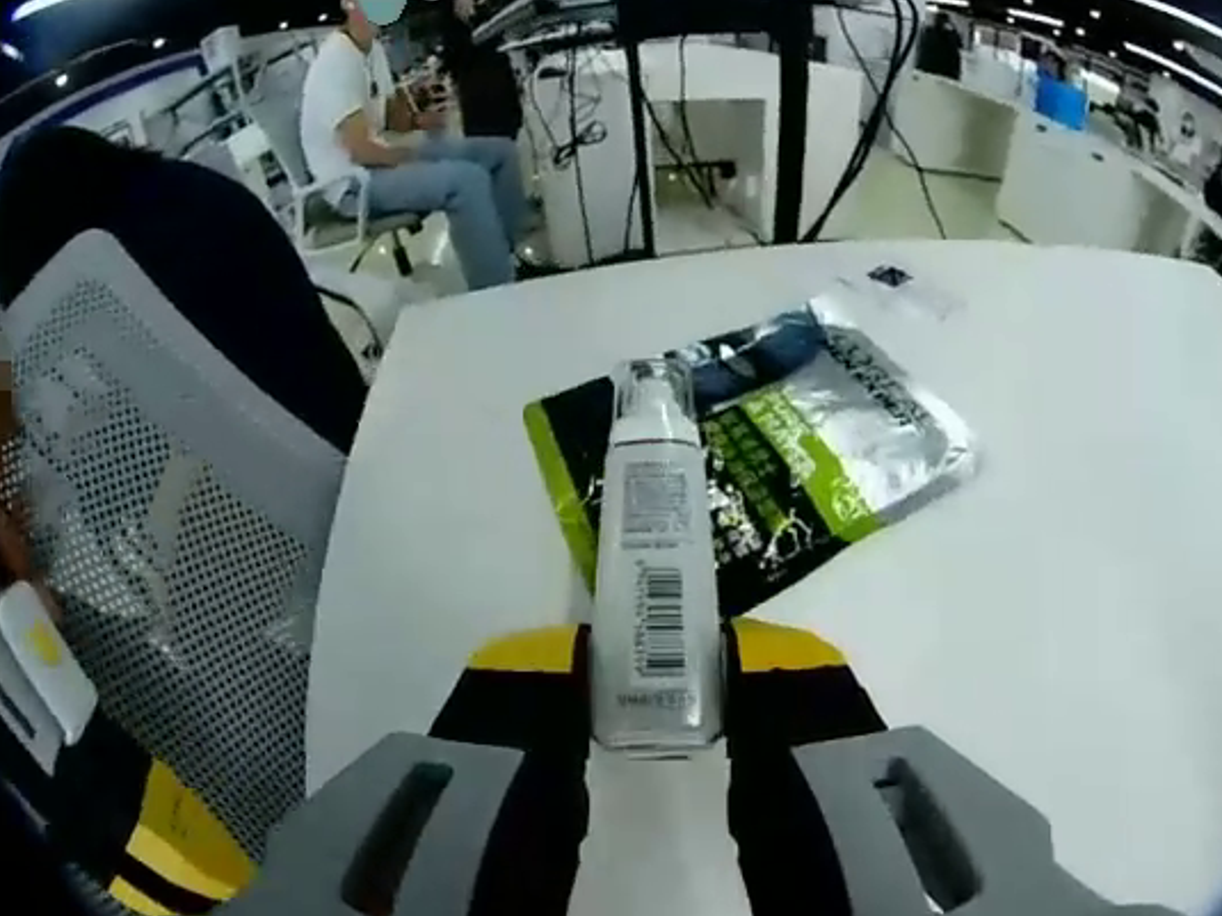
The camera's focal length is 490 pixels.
Suppose you stand behind the camera facing the same way. Which shoulder, right or left, is the green packet at x=825, y=446 closer to? Right
Moving sideways at a steady speed, the green packet at x=825, y=446 would exit the picture quickest by heading which way, right or left? Right
